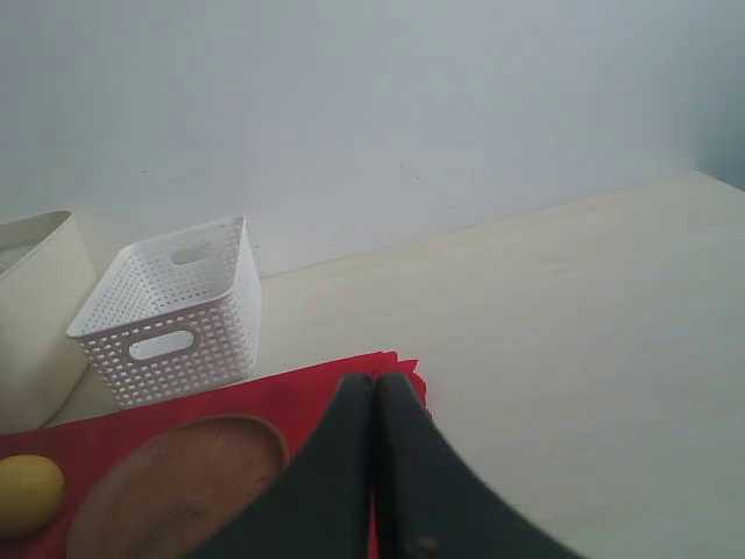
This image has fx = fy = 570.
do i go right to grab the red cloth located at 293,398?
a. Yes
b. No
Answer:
b
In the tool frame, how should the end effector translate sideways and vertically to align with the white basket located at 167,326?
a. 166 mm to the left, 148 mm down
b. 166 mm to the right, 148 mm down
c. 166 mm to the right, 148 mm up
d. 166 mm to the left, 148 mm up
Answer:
a
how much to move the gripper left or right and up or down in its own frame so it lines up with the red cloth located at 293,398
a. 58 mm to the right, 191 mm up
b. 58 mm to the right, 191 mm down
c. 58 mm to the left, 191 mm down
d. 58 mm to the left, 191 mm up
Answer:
c
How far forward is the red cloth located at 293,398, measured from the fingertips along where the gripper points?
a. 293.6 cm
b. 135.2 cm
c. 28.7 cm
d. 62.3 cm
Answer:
c
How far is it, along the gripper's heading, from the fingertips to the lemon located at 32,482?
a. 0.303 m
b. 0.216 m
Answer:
b
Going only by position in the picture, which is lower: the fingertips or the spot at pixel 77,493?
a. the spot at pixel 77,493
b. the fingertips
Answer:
a
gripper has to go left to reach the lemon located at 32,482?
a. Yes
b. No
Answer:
a
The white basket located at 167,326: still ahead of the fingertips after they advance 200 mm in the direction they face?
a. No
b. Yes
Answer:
b
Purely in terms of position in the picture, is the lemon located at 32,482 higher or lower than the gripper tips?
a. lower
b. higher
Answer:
a
